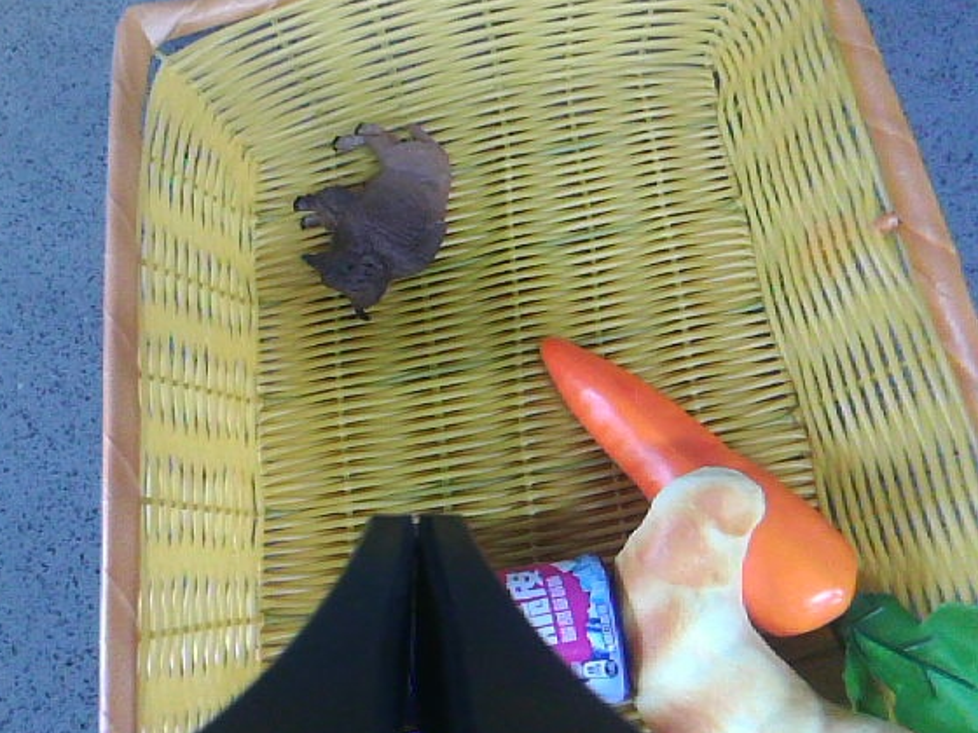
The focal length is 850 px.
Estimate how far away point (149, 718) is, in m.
0.276
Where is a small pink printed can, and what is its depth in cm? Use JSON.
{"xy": [570, 618], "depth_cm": 28.3}
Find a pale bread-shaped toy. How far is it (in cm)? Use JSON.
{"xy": [736, 641], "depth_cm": 27.0}
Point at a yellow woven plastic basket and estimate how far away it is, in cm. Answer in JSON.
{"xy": [196, 409], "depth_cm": 32.4}
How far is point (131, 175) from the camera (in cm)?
31.3
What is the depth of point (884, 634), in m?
0.281
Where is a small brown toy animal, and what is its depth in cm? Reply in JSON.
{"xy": [383, 215], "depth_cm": 35.5}
